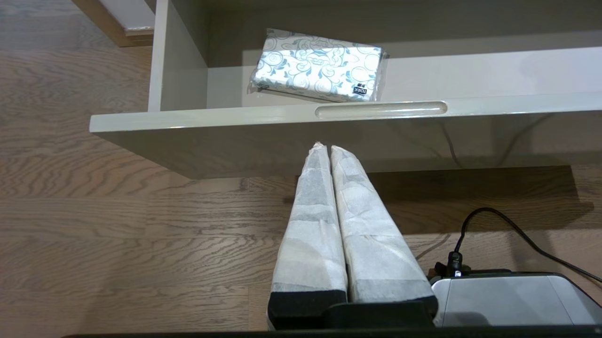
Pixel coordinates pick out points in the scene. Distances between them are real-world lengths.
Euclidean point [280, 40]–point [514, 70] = 15.7 inches.
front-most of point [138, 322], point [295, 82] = Point [295, 82].
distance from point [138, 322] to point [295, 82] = 30.2 inches.
